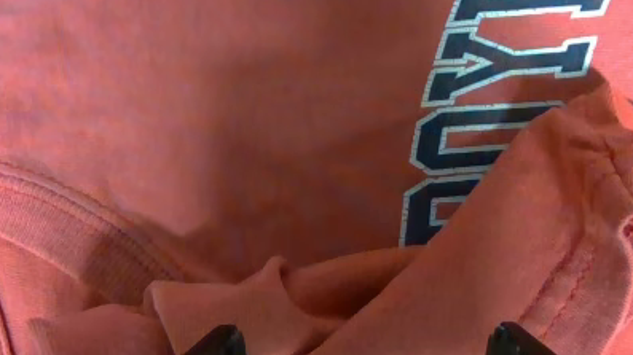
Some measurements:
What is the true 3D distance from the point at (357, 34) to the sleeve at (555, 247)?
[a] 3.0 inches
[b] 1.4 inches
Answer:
a
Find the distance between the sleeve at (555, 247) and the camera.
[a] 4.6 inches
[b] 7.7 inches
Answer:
a
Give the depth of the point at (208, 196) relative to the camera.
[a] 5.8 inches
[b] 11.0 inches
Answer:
a
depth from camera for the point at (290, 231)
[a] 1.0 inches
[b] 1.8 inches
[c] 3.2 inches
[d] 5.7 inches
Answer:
d
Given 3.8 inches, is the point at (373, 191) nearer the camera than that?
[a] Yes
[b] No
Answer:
b
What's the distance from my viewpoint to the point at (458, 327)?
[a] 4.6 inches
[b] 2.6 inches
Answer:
a
